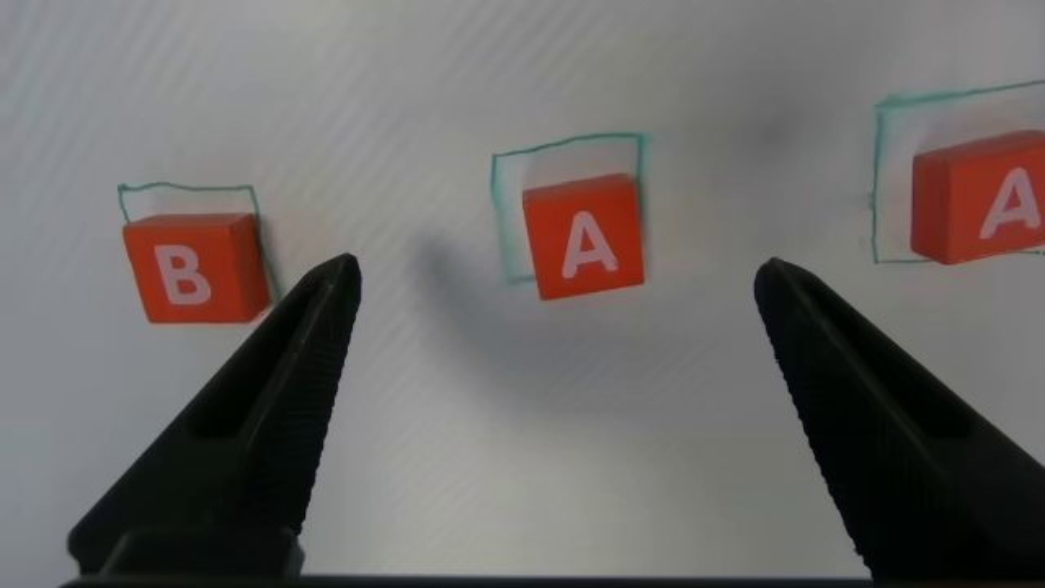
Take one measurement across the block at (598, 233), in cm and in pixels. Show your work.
Physical span ~ 2.9 cm
Edge pixels: (531, 245), (639, 227)
Span in the image = sqrt((639 - 531)**2 + (245 - 227)**2) = 109 px
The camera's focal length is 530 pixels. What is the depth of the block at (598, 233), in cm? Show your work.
Distance = focal length * physical span / span in the image = 530 * 2.9 / 109 = 14.1 cm
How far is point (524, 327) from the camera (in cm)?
16.7
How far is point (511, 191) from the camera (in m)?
0.15
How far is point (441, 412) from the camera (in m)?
0.18
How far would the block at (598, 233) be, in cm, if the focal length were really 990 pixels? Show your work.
Distance = focal length * physical span / span in the image = 990 * 2.9 / 109 = 26.3 cm
